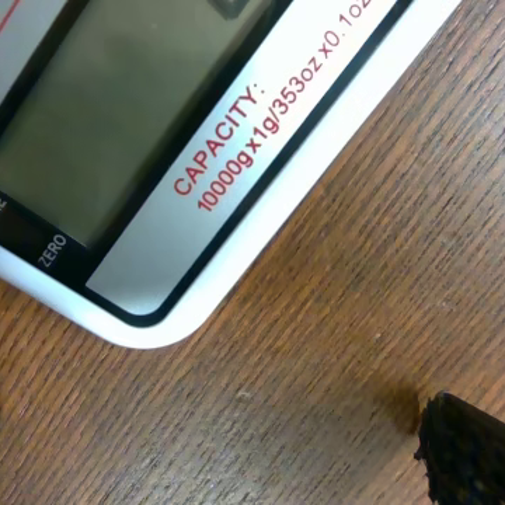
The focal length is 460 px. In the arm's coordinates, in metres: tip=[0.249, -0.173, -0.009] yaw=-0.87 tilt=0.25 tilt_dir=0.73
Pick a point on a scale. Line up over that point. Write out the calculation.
Scale: pixel (101, 138)
Where the gripper would land: (213, 404)
Error right in the picture: about -0.017 m
Error up in the picture: about 0.055 m
Picture right, in the arm's axes = (cos(yaw), sin(yaw)) = (cos(-0.87), sin(-0.87)) = (0.645, -0.764)
Picture up, in the arm's axes = (-sin(yaw), cos(yaw)) = (0.764, 0.645)
Move = error right * picture right + error up * picture up = -0.017 * (0.645, -0.764) + 0.055 * (0.764, 0.645) = (0.031, 0.048) m
Target = tip + move = (0.249, -0.173) + (0.031, 0.048) = (0.280, -0.125) m
Length of the move = sqrt(0.031^2 + 0.048^2) = 0.057 m
Already lined up (within 0.02 m)? 0.057 >= 0.02, so no
